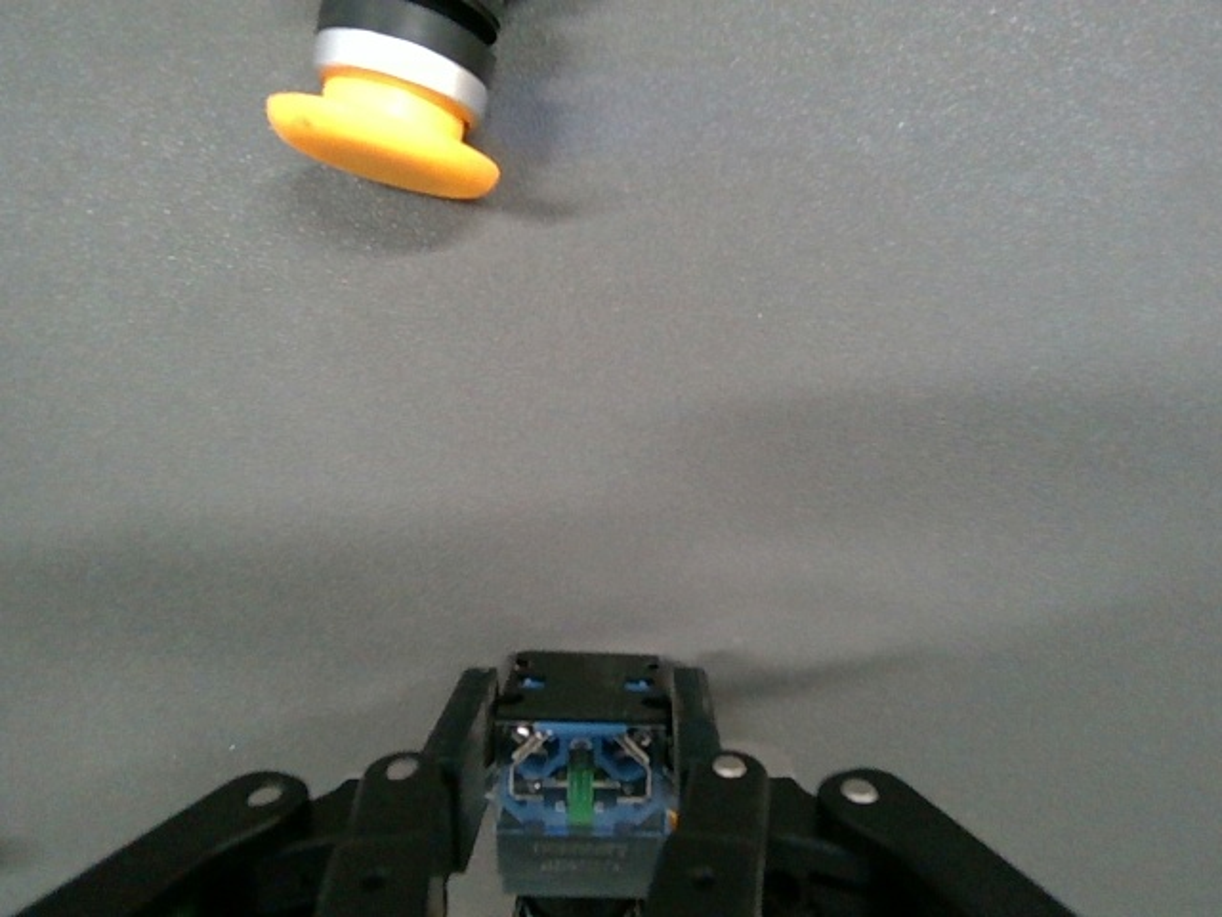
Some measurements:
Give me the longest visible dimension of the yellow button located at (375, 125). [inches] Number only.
1.4
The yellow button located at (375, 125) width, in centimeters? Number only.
1.7
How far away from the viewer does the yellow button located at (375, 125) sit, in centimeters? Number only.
11.6
